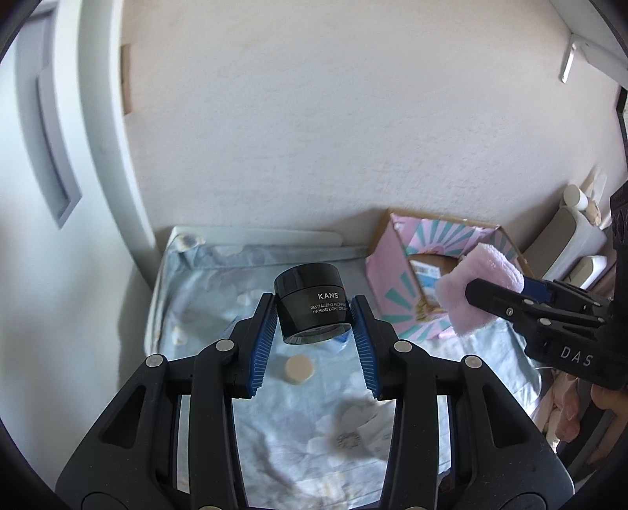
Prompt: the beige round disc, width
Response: 3.5 cm

